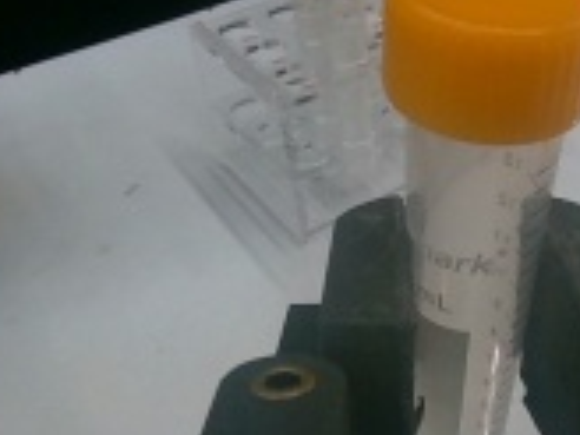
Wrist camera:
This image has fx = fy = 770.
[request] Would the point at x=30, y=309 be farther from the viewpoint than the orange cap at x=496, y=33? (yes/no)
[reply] yes
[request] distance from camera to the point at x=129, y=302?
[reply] 32.7 cm
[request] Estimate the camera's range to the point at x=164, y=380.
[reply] 29.2 cm
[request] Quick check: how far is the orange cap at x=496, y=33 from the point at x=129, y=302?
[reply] 28.6 cm
